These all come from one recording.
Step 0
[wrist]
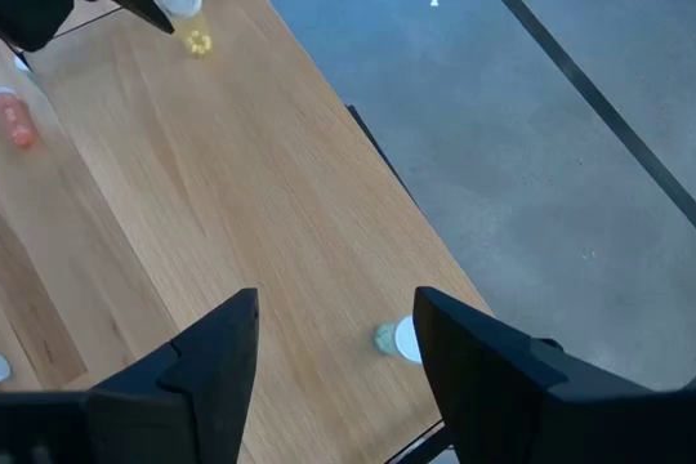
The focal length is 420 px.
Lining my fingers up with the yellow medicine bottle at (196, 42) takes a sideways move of 9.9 centimetres left.
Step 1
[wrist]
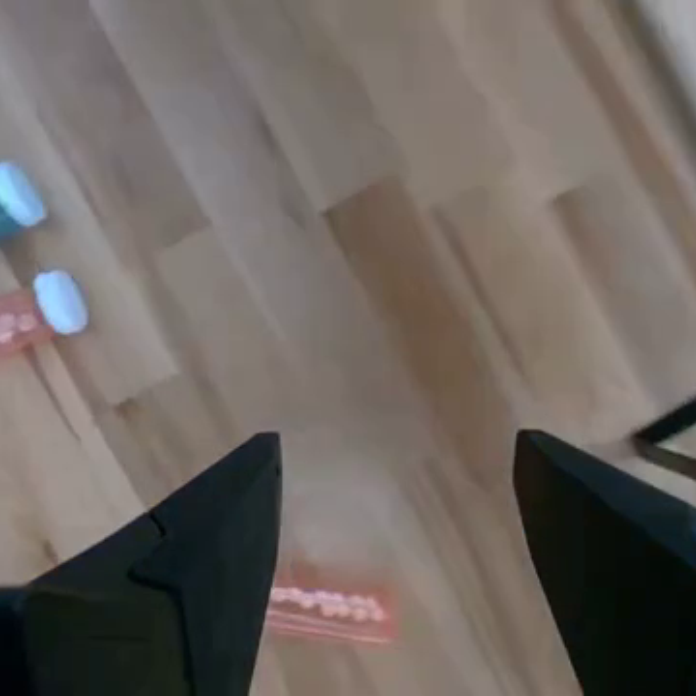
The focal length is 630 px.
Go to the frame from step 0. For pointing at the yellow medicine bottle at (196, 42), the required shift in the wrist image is up.
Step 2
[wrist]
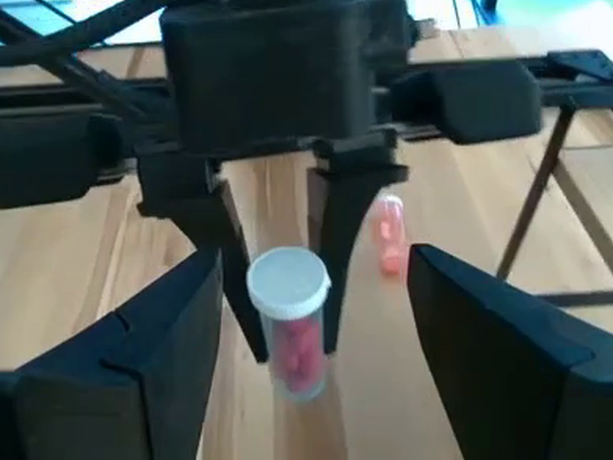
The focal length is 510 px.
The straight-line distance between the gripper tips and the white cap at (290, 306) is 5.5 centimetres.
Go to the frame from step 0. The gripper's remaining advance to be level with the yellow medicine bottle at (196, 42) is 27.5 centimetres.
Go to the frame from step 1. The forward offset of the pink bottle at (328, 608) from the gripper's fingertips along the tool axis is 12.9 centimetres.
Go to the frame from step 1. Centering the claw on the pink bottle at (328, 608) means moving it 2.1 centimetres left and 15.5 centimetres down.
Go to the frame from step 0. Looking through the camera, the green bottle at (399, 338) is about 23.3 centimetres away.
